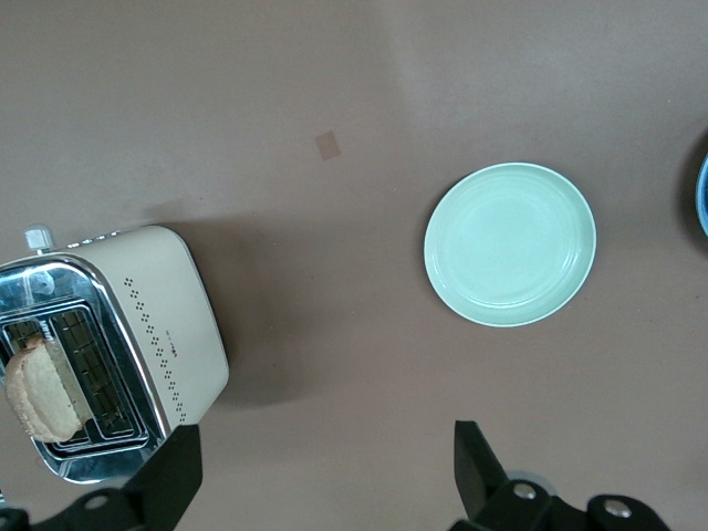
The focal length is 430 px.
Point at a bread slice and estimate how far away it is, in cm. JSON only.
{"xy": [39, 388], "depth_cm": 39.5}
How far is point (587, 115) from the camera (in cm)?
48.2
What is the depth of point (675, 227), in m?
0.507
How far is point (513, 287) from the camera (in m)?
0.535
